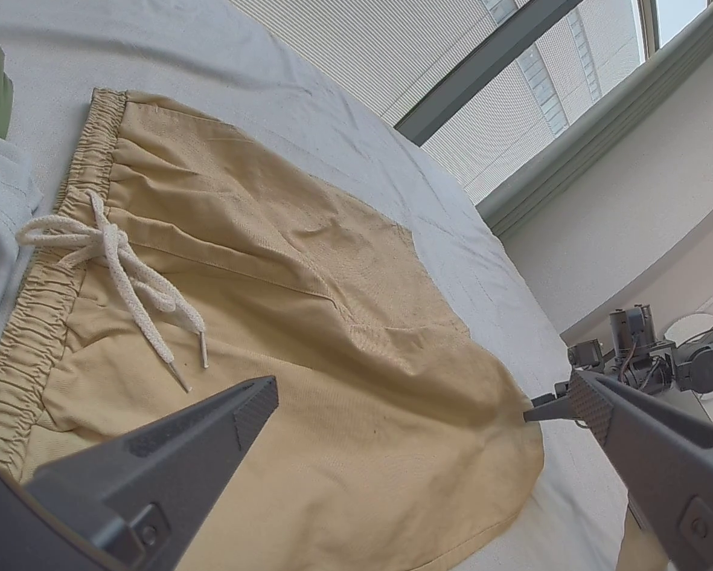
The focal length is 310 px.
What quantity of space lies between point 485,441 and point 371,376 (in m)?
0.182

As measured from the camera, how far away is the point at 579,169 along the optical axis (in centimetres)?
165.0

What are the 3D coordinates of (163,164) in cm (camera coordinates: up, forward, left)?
(8.3, 20.9, 14.8)

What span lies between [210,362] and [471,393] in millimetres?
269

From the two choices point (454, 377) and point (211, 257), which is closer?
point (211, 257)

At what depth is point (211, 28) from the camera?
46.2 cm

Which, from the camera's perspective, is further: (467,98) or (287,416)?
(467,98)

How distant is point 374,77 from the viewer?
1.103 metres

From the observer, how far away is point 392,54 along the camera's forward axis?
1.033 meters

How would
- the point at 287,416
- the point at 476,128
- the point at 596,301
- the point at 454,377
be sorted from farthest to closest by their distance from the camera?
1. the point at 596,301
2. the point at 476,128
3. the point at 454,377
4. the point at 287,416

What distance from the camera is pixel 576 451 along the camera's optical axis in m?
0.480

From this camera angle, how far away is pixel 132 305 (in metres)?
0.158

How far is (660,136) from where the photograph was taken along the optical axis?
52.34 inches

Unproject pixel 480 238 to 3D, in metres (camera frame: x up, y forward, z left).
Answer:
(0.152, 1.010, -0.424)

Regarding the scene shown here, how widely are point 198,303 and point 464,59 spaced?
4.815 ft

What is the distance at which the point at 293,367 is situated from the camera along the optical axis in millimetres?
225

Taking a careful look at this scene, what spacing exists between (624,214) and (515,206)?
0.752m

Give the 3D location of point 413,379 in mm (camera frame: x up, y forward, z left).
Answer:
(-85, 278, -49)

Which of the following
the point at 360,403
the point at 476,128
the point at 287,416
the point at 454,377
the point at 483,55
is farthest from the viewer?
the point at 476,128

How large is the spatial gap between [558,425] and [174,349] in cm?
60.0

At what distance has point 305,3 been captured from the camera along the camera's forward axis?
799 mm

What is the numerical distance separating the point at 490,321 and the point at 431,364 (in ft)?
1.147
